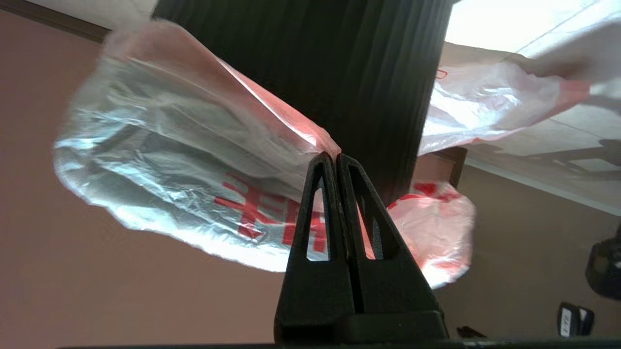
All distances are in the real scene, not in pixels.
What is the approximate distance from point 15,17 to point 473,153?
119.5 centimetres

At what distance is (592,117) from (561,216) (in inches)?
21.54

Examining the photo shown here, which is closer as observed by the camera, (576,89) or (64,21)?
(576,89)

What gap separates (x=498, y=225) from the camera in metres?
0.880

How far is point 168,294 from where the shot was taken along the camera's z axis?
2.478 feet

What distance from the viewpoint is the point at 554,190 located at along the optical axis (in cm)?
88.9

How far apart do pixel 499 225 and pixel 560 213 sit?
0.181 meters

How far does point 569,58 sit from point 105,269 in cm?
95.9

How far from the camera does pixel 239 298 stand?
2.512 feet

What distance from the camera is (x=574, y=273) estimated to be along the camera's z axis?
85.1 centimetres

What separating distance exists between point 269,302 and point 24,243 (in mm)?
603

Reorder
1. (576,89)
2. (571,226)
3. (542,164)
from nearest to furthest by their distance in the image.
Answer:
(576,89) → (542,164) → (571,226)

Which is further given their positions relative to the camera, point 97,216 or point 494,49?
point 97,216

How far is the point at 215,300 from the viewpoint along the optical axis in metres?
0.761

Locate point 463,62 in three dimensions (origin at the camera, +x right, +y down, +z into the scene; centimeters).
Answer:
(20.9, -15.7, 43.1)

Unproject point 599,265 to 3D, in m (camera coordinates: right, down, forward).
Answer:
(0.422, 0.131, 0.456)

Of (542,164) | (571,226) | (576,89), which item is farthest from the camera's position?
(571,226)

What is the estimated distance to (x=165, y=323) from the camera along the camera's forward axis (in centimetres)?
75.0

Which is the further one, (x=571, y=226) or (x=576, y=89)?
(x=571, y=226)

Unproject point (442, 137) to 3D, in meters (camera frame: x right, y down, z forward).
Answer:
(0.185, -0.055, 0.444)

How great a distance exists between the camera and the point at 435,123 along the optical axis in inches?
16.21

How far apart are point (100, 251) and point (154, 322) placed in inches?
8.50

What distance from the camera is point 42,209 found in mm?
753
